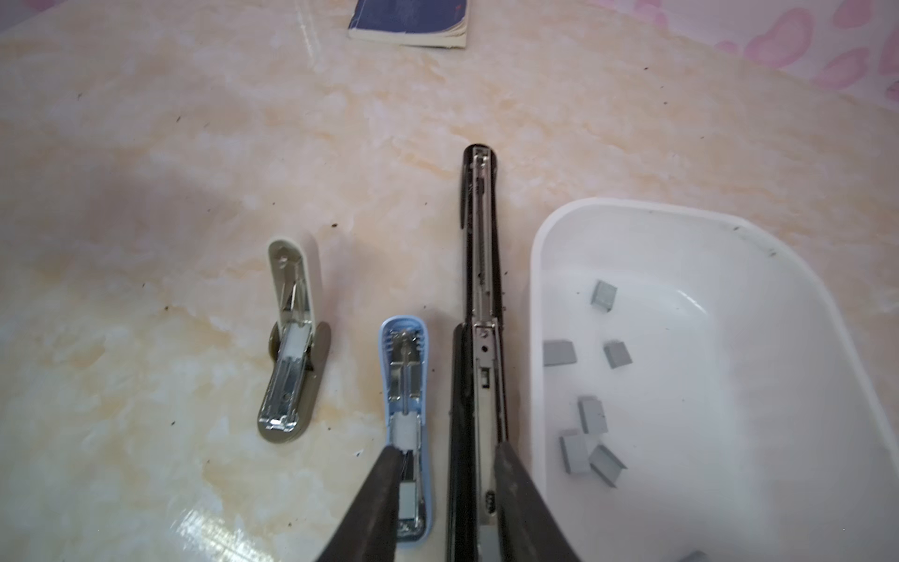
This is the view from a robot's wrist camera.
**Which side, left or right, should the arm veer to avoid clipping the white tray @ (750, 436)?**
Left.

**If the hand sits mid-frame, which side of it, right or left, has less room to spare because of the white tray @ (750, 436)?**
Right.

